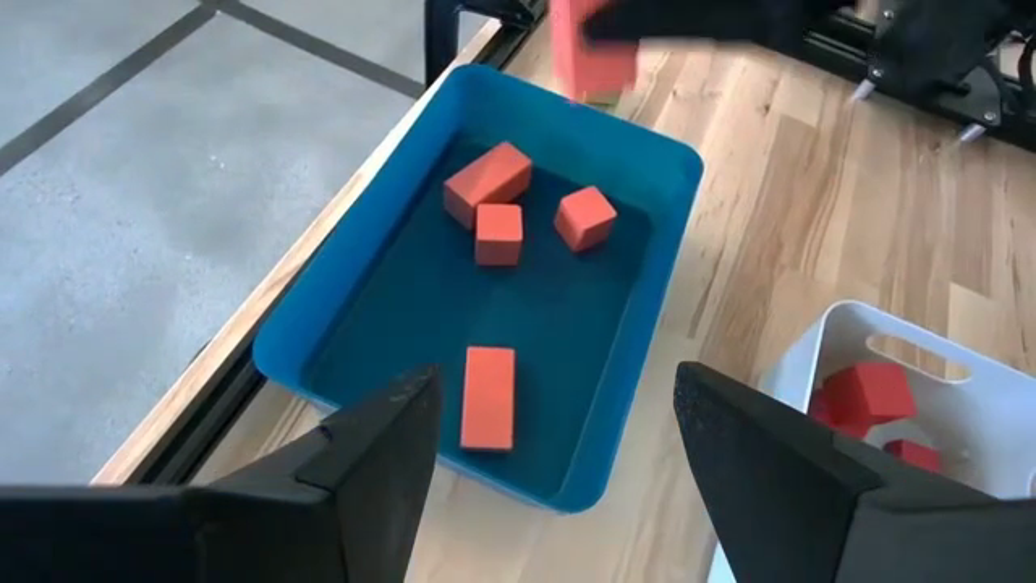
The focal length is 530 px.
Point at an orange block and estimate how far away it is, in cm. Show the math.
Position in the image: (488, 415)
Opposite edges: (486, 449), (489, 347)
Span in the image = √((489 − 486)² + (449 − 347)²) = 102 px
Real span ≈ 6.0 cm
Depth = focal length × real span ÷ span in the image = 530 × 6.0 ÷ 102 = 31.2 cm
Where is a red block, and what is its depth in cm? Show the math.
Position in the image: (868, 397)
Opposite edges: (860, 365), (876, 423)
Span in the image = √((876 − 860)² + (423 − 365)²) = 60 px
Real span ≈ 3.2 cm
Depth = focal length × real span ÷ span in the image = 530 × 3.2 ÷ 60 = 28.3 cm
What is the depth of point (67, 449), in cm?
103.5
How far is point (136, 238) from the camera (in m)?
1.264
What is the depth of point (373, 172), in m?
0.390
